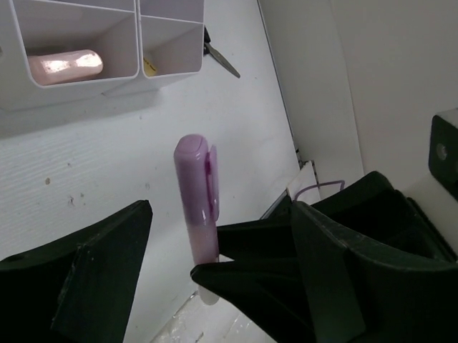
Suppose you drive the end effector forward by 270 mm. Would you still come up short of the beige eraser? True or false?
False
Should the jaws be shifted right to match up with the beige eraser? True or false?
False
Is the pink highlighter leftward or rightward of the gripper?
Left
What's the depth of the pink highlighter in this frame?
130 mm
